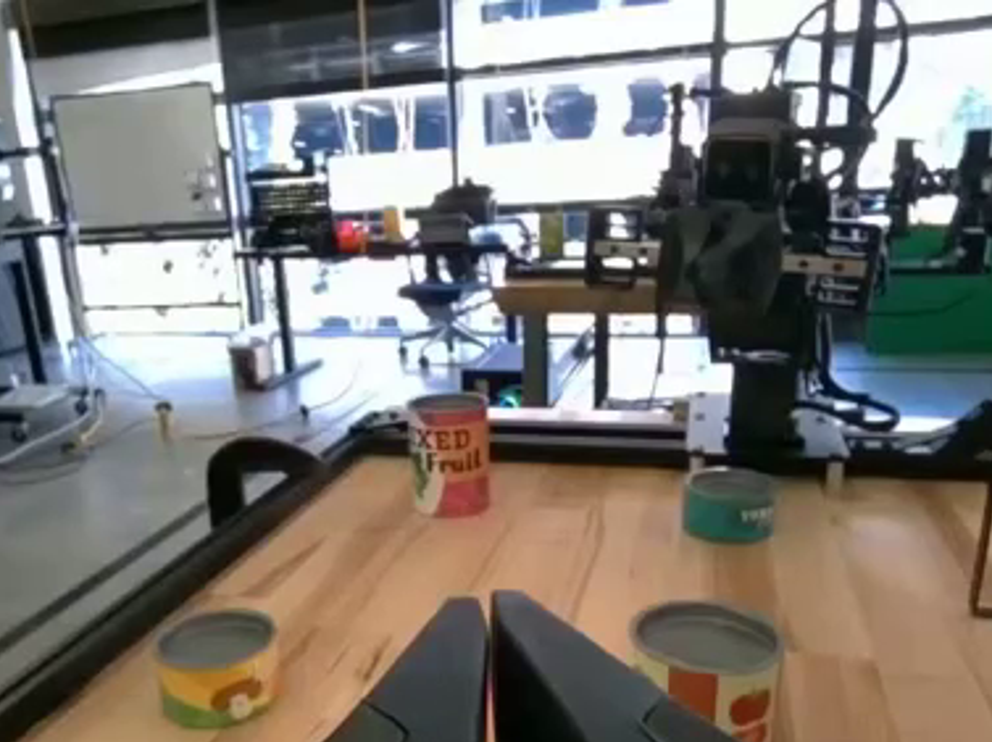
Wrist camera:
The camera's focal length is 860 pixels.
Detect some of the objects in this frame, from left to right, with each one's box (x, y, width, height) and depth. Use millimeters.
whiteboard: [53, 84, 176, 148]; 4392 mm
yellow can: [158, 610, 121, 119]; 420 mm
office chair: [397, 224, 92, 144]; 4048 mm
red fruit can: [408, 392, 81, 126]; 657 mm
black computer tower: [460, 342, 64, 63]; 2746 mm
teal can: [684, 468, 92, 77]; 588 mm

